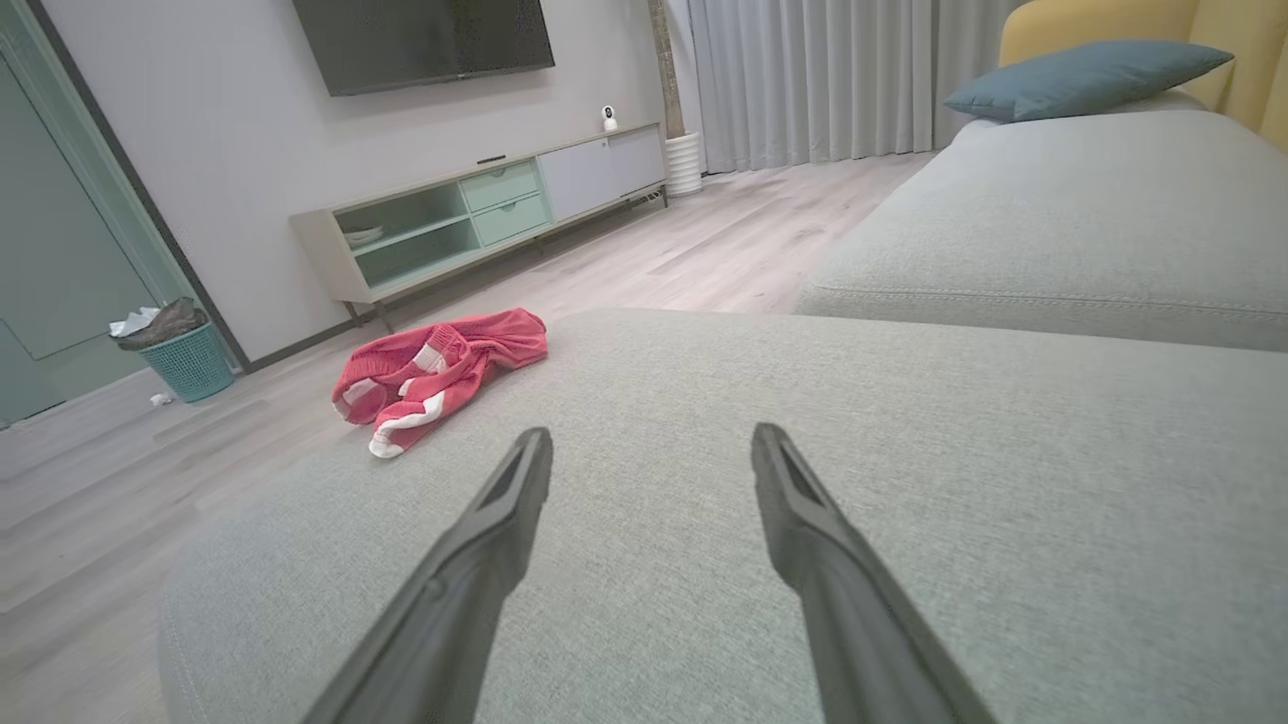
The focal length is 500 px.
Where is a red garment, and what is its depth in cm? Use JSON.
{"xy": [414, 375], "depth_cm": 41.3}
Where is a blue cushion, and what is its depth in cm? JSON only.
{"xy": [1075, 81], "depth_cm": 114.5}
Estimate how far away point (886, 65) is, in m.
3.022
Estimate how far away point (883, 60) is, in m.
3.018
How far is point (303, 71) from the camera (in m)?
1.878
